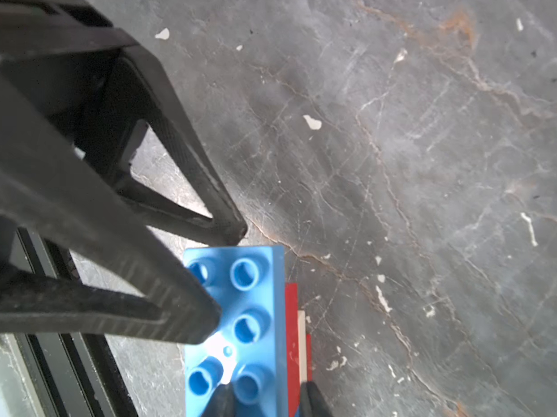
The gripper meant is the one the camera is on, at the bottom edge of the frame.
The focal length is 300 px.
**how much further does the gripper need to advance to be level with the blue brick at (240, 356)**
~0.6 cm.

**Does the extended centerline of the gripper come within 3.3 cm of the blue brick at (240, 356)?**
Yes.

